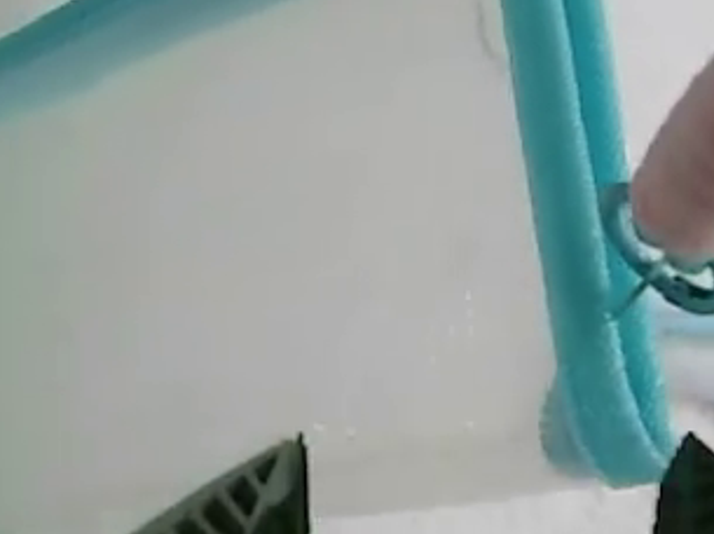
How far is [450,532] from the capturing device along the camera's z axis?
1.027 ft

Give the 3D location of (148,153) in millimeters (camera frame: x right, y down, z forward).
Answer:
(-43, -24, 219)

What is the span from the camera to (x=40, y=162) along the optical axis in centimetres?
23.8

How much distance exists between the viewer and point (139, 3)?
0.738ft

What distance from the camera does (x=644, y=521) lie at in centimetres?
33.1

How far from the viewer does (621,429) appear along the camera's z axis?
0.491ft

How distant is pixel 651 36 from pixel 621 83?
2.7 cm

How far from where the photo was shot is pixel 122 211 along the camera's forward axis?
0.22 metres

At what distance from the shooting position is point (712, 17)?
413 mm

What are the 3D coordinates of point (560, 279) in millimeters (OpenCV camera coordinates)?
(30, 2, 157)

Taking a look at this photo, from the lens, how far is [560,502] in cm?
32.6

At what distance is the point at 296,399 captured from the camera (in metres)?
0.19

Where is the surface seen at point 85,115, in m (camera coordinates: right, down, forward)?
(-0.059, -0.033, 0.231)
